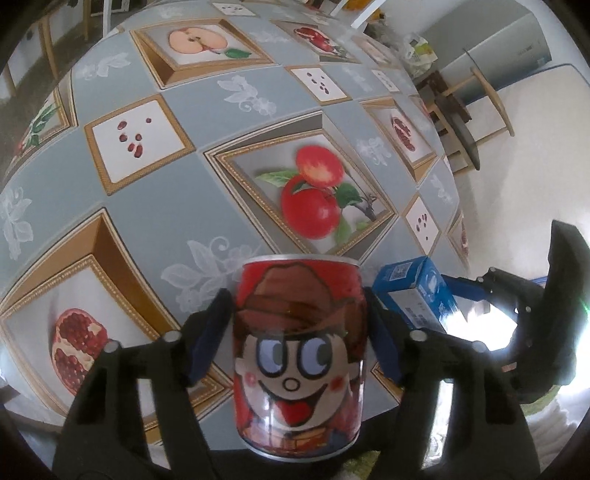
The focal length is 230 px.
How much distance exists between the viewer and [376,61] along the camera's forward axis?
35.5 centimetres

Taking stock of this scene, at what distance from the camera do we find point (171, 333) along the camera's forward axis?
0.07 m

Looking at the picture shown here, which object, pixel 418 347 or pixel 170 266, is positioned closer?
pixel 418 347

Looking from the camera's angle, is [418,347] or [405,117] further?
[405,117]

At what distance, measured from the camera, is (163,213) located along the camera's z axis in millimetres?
116

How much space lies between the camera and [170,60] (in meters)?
0.14

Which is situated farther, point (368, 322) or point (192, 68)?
point (192, 68)

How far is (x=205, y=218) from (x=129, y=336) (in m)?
0.08

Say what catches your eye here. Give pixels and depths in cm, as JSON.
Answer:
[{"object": "red milk drink can", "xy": [299, 354], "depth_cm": 7.3}, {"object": "stool", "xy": [464, 110], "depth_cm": 101.9}]

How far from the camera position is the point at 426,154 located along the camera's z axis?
30.0cm

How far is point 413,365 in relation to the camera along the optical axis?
0.06 metres

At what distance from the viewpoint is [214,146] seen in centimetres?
14.2

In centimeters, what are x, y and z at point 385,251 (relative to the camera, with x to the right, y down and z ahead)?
(8.1, 1.5, 19.4)

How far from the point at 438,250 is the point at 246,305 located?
0.837ft

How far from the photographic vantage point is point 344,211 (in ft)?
0.60

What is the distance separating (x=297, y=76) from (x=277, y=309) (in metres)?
0.24

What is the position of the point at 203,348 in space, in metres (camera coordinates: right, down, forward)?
(-0.036, 0.044, 0.075)

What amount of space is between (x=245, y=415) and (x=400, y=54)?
5.861 ft
